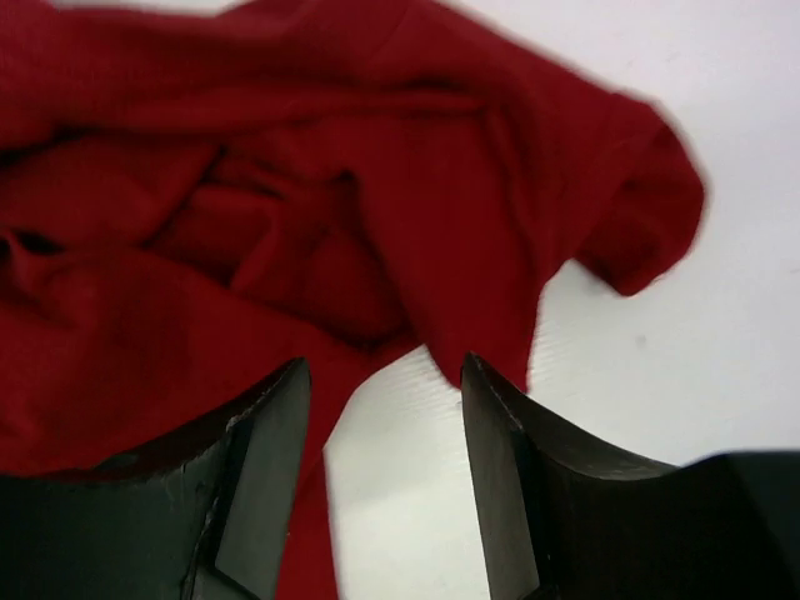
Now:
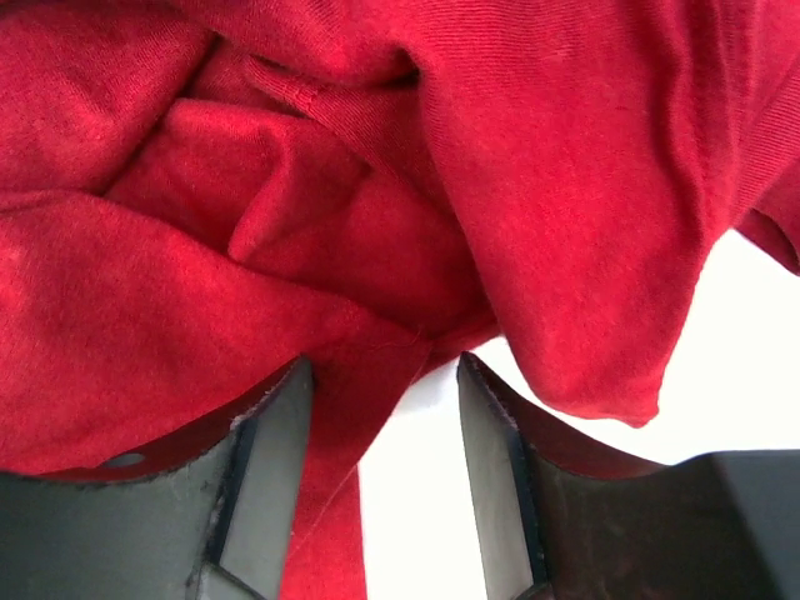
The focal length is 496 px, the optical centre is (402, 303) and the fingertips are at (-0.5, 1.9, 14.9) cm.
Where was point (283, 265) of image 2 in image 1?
[269, 297]
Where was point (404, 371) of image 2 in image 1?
[353, 376]
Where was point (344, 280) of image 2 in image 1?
[310, 309]
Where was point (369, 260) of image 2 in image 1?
[327, 295]
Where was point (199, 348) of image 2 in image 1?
[211, 356]
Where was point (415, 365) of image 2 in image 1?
[360, 371]
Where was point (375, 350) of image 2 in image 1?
[332, 360]
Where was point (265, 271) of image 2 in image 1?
[257, 302]
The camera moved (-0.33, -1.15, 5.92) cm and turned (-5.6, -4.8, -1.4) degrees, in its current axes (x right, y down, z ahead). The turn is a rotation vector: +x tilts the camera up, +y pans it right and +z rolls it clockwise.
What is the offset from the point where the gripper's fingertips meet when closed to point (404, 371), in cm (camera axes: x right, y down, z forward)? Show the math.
Match in image 1: (353, 376)
Lens distortion: small
With the camera's turn undone = (353, 376) rotated by (5.6, 4.8, 1.4) degrees = (394, 326)
Parallax in y = 326 - 371 = -45 px
Pixels from centre = 326 - 303 = 23 px
Depth = (focal length × move down - pixels from centre × move ahead) / parallax = (496 × (-1.15) - 23 × 5.92) / (-45) = (-570.4 - 136.16) / (-45) = -706.56 / (-45) = 15.7 cm
Right of the camera = (x - centre x) × depth / focal length = (404 - 402) × 15.7 / 496 = 0.1 cm
Down from the camera = (y - centre y) × depth / focal length = (371 - 303) × 15.7 / 496 = 2.2 cm
Offset = (right, down, depth) - fingertips = (0.1, 2.2, 15.7) - (-0.5, 1.9, 14.9) = (0.6, 0.3, 0.8) cm
Between the fingers? yes
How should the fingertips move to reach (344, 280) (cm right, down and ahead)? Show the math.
Match in image 1: (310, 309)
Lens distortion: small
With the camera's turn undone = (310, 309) rotated by (5.6, 4.8, 1.4) degrees = (353, 259)
Parallax in y = 259 - 280 = -21 px
Pixels from centre = 259 - 303 = -44 px
Depth = (focal length × move down - pixels from centre × move ahead) / parallax = (496 × (-1.15) - (-44) × 5.92) / (-21) = (-570.4 - (-260.48)) / (-21) = -309.92 / (-21) = 14.8 cm
Right of the camera = (x - centre x) × depth / focal length = (344 - 402) × 14.8 / 496 = -1.7 cm
Down from the camera = (y - centre y) × depth / focal length = (280 - 303) × 14.8 / 496 = -0.7 cm
Offset = (right, down, depth) - fingertips = (-1.7, -0.7, 14.8) - (-0.5, 1.9, 14.9) = (-1.2, -2.6, -0.1) cm
Between the fingers? no
